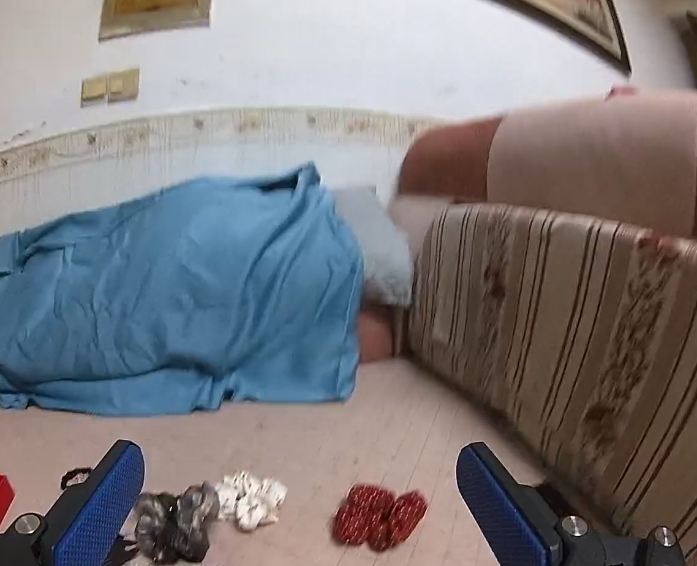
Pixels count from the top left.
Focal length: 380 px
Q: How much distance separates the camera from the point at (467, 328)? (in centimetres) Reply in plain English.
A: 62.2 cm.
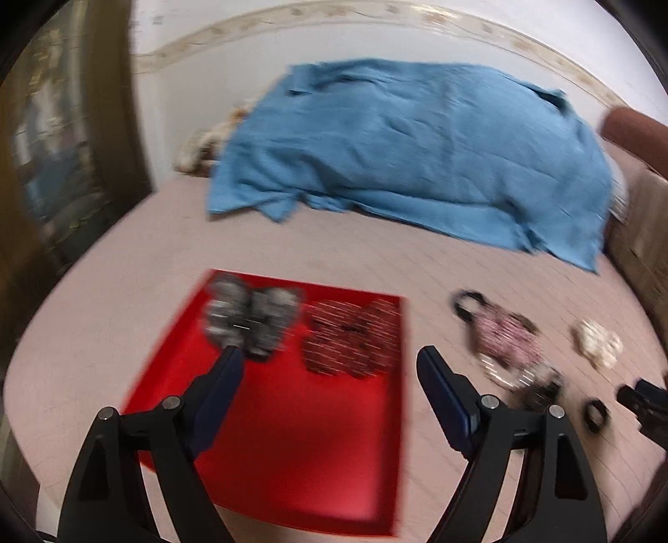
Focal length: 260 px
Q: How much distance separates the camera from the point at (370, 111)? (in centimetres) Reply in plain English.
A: 46.8 cm.
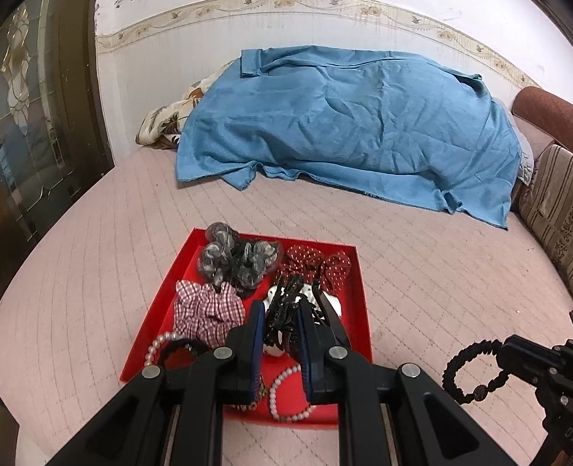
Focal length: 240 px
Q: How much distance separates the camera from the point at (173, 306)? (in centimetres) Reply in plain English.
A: 25.5 cm.
